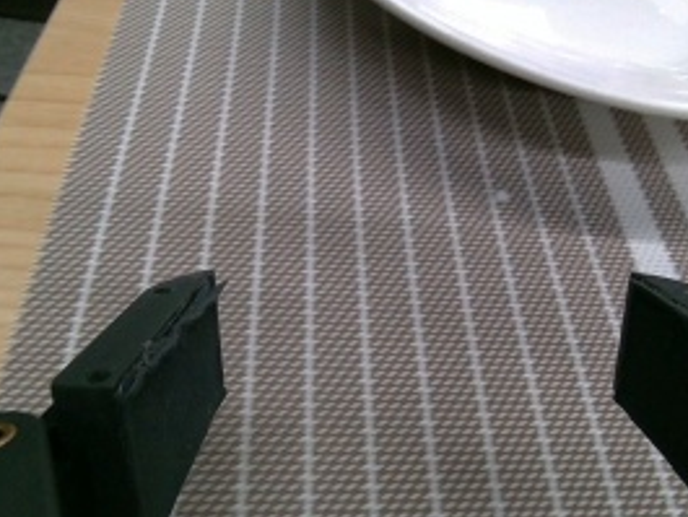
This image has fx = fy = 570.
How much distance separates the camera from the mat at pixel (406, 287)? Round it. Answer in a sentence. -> In this image, the depth of the mat at pixel (406, 287) is roughly 5 in.
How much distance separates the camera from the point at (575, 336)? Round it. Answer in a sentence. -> In this image, the depth of the point at (575, 336) is roughly 5 in.
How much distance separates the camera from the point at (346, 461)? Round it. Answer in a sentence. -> In this image, the depth of the point at (346, 461) is roughly 4 in.
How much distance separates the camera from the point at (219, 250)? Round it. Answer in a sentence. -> In this image, the depth of the point at (219, 250) is roughly 6 in.
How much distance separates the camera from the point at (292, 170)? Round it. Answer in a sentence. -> In this image, the depth of the point at (292, 170) is roughly 6 in.
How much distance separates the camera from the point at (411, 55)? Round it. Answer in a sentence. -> In this image, the depth of the point at (411, 55) is roughly 8 in.
